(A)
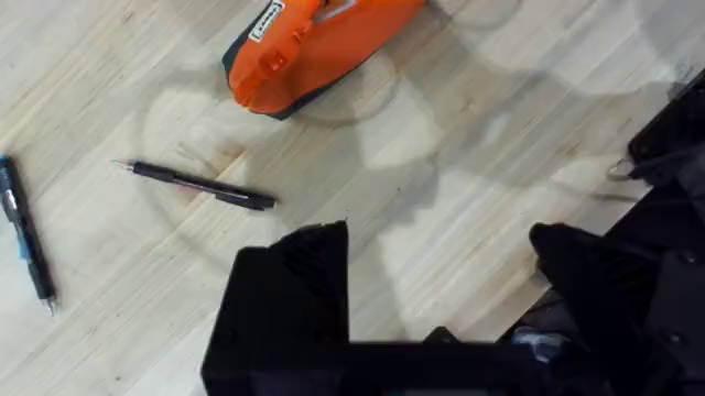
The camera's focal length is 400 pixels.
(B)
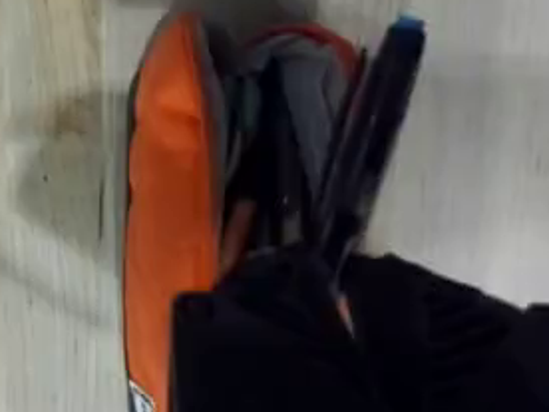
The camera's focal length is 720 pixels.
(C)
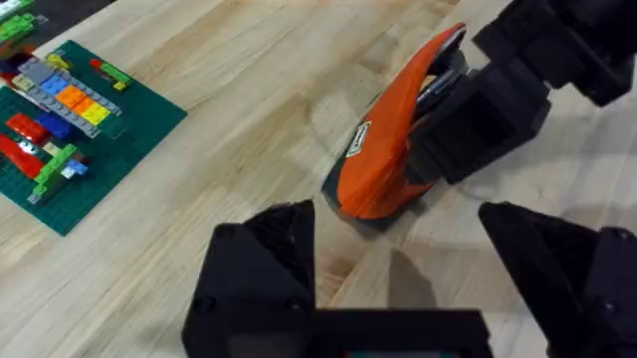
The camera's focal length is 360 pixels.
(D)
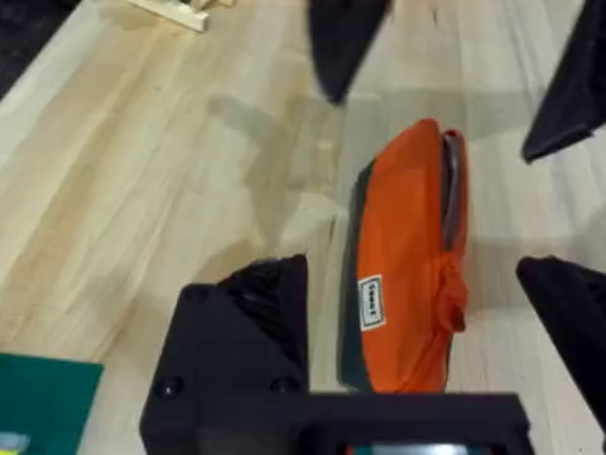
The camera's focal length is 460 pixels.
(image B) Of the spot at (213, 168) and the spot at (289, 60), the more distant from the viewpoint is the spot at (289, 60).
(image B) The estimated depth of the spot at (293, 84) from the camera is 29 centimetres.
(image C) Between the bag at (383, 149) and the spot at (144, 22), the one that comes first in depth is the bag at (383, 149).
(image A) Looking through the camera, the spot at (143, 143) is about 36 centimetres away.
